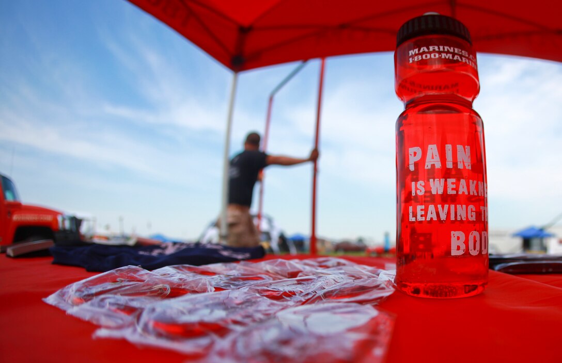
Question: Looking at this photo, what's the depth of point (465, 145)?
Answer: around 34 centimeters

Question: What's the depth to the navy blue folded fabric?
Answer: around 58 centimeters

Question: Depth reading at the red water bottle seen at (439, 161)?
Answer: around 33 centimeters

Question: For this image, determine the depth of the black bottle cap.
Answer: around 35 centimeters

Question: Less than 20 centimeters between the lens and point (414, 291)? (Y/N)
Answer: N

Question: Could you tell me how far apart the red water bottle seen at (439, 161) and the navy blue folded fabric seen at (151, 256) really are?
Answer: around 44 centimeters

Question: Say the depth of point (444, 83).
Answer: around 37 centimeters

